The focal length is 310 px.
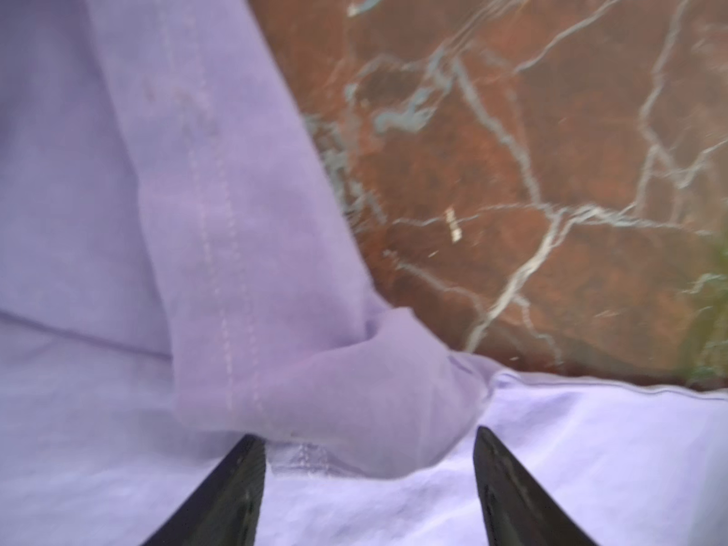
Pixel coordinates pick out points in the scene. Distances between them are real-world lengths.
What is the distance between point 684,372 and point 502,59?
0.20 meters

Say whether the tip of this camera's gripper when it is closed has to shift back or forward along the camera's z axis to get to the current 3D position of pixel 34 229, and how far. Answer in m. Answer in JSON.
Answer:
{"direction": "back", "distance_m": 0.017}

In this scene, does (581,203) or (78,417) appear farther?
(581,203)

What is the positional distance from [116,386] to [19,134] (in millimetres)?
64

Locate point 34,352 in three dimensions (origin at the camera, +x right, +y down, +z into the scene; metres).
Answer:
(-0.085, 0.019, 0.080)

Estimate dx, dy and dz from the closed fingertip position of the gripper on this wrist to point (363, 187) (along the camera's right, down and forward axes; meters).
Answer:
(-0.001, -0.077, 0.007)

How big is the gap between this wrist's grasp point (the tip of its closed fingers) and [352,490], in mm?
35

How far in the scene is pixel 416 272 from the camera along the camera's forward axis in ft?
0.37

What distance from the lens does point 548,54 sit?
116 mm

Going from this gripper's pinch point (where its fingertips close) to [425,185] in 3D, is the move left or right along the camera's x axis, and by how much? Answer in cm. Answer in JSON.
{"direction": "right", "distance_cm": 2.1}

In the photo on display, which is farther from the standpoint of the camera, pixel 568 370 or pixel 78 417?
pixel 568 370

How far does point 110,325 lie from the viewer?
85 mm

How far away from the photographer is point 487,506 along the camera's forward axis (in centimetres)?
8.4

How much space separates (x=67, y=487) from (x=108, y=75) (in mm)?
105

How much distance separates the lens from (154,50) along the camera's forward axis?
0.08 metres

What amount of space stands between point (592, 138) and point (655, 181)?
0.05 meters

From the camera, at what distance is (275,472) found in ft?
0.33

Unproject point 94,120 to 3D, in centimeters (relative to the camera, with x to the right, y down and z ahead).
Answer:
(-6.8, -3.6, 7.8)

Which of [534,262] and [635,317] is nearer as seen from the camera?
[534,262]

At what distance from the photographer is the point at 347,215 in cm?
10.1

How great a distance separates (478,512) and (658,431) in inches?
4.95

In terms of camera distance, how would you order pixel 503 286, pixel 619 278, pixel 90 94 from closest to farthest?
1. pixel 90 94
2. pixel 503 286
3. pixel 619 278

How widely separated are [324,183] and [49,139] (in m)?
0.07

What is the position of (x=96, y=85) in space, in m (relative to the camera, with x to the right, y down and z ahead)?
(-0.066, -0.044, 0.077)

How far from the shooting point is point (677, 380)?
17.5 cm

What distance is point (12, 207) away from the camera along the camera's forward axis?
0.07 meters

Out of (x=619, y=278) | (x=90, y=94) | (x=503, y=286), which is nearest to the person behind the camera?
(x=90, y=94)
